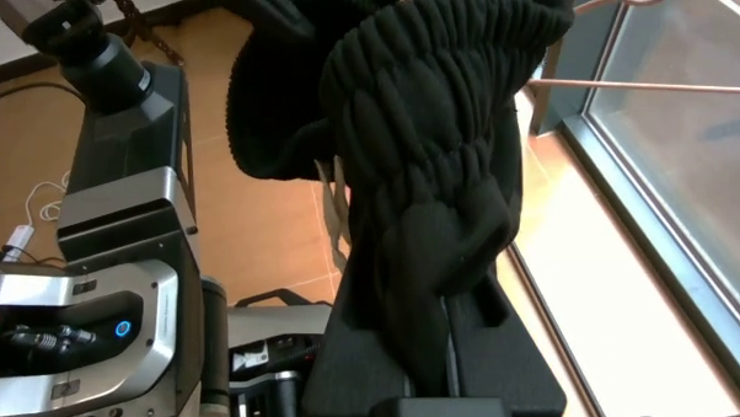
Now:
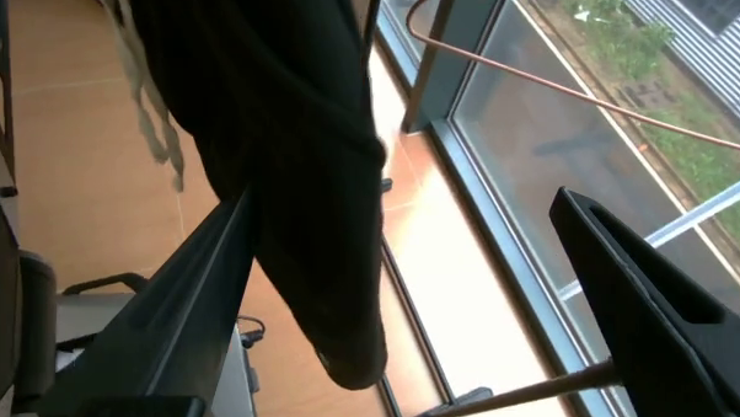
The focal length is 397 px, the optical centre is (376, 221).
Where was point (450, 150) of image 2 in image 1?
[588, 148]
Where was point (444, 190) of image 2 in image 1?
[583, 191]
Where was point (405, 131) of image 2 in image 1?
[533, 133]
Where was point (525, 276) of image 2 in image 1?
[696, 285]
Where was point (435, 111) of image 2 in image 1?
[567, 107]
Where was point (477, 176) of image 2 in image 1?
[623, 172]
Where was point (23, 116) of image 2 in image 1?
[204, 162]
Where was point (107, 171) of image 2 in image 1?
[263, 201]
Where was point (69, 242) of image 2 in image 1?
[239, 263]
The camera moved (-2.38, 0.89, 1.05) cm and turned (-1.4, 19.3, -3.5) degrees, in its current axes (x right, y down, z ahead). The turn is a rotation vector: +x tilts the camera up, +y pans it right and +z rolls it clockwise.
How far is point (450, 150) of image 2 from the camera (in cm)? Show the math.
Match in image 1: (588, 148)
Lens distortion: small
Corrected for the turn = (588, 148) rotated by (1.4, -19.3, 3.5) degrees = (442, 154)
Disparity in x = 442 - 450 = -8 px, too small to triangulate
Estimated depth ≈ 158.7 cm
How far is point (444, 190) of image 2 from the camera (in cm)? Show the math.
Match in image 1: (583, 191)
Lens distortion: small
Corrected for the turn = (583, 191) rotated by (1.4, -19.3, 3.5) degrees = (435, 192)
Disparity in x = 435 - 444 = -9 px, too small to triangulate
Estimated depth ≈ 150.1 cm
